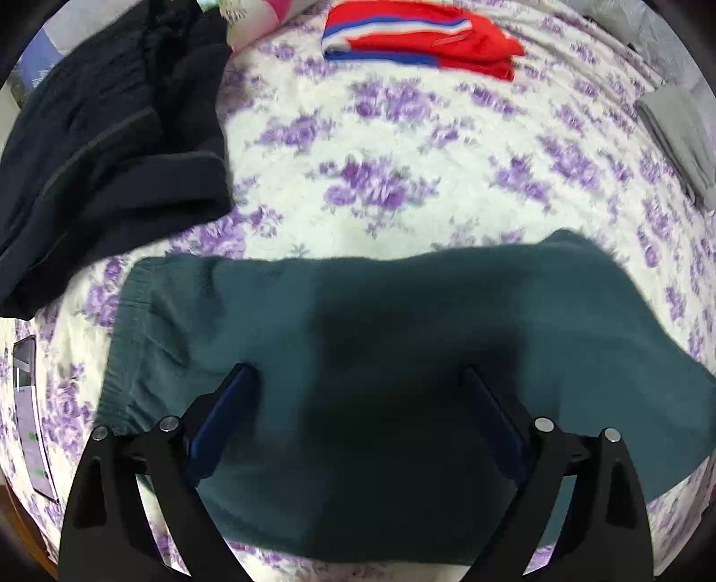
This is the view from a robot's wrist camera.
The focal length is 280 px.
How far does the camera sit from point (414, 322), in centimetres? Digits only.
10.9
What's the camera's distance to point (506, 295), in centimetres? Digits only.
10.9
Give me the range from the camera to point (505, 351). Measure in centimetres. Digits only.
10.5
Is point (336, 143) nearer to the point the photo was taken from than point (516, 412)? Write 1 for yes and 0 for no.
0
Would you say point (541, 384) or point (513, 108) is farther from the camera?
point (513, 108)
